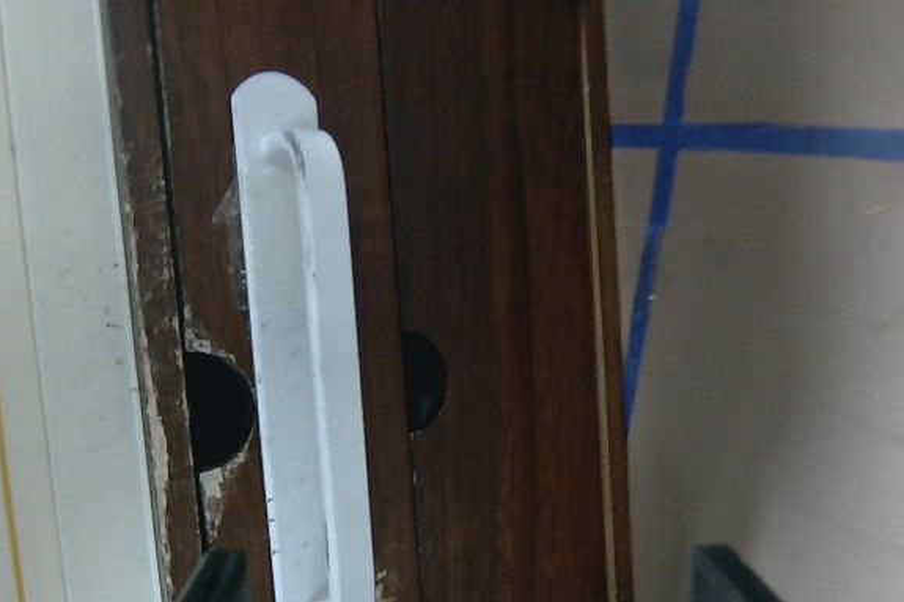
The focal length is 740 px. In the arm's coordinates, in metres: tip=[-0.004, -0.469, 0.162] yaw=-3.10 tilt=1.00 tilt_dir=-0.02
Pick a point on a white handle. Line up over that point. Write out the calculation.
White handle: pixel (291, 176)
Going straight down, the gripper lands at: (873, 443)
Gap right in the picture ≈ -0.101 m
Gap up in the picture ≈ 0.089 m
Picture right, in the arm's axes = (cos(yaw), sin(yaw)) = (cos(-3.10), sin(-3.10)) = (-0.999, -0.042)
Picture up, in the arm's axes = (-sin(yaw), cos(yaw)) = (0.042, -0.999)
Move = gap right * picture right + gap up * picture up = -0.101 * (-0.999, -0.042) + 0.089 * (0.042, -0.999) = (0.105, -0.085) m
Target = tip + move = (-0.004, -0.469) + (0.105, -0.085) = (0.101, -0.554) m
Length of the move = sqrt(0.105^2 + (-0.085)^2) = 0.135 m
Lined up already (within 0.02 m)? 0.135 >= 0.02, so no
